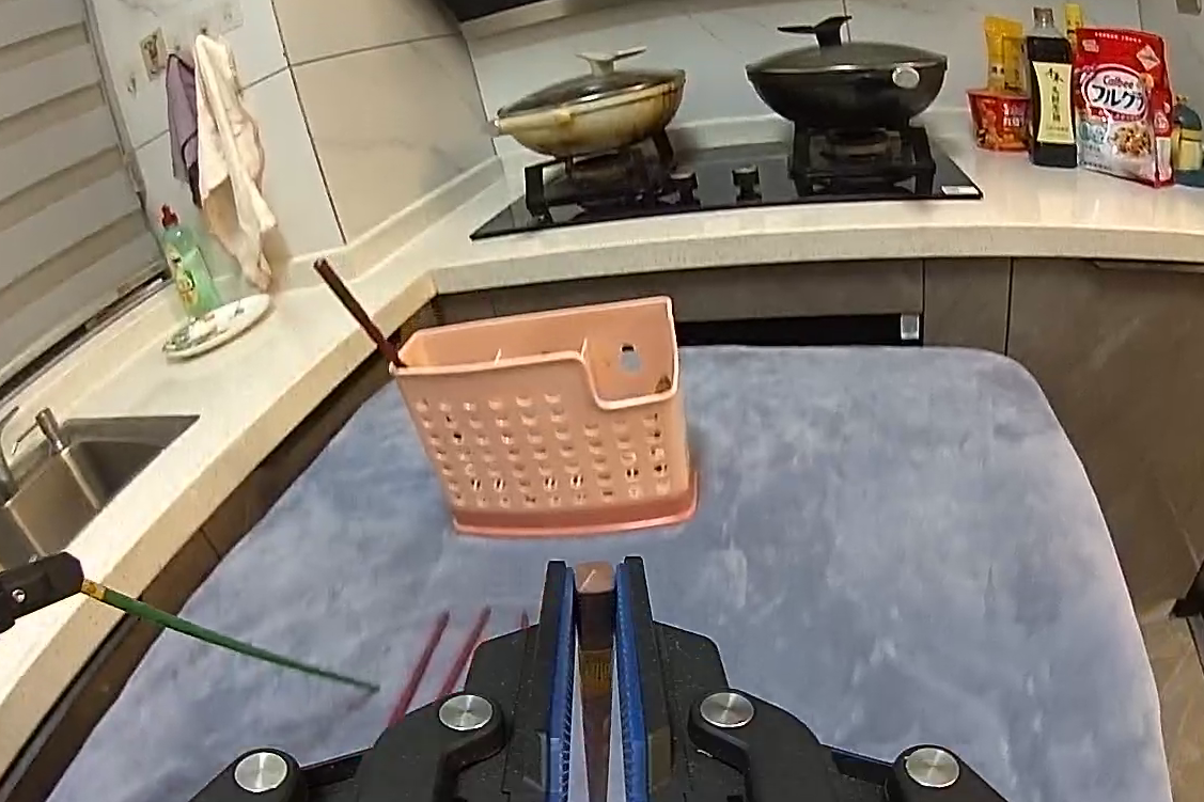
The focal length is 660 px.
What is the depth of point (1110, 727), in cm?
24.4
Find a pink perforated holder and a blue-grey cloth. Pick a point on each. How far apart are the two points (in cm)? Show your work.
Pink perforated holder: pixel (548, 422), depth ≈ 42.5 cm
Blue-grey cloth: pixel (892, 557), depth ≈ 39.0 cm
Offset across the image ≈ 23.7 cm
Depth offset = 42.5 − 39.0 = 3.5 cm
Total distance = √(offset across the image² + depth offset²) = √(23.7² + 3.5²) = 24.0 cm
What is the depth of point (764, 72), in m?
0.859
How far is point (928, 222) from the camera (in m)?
0.702
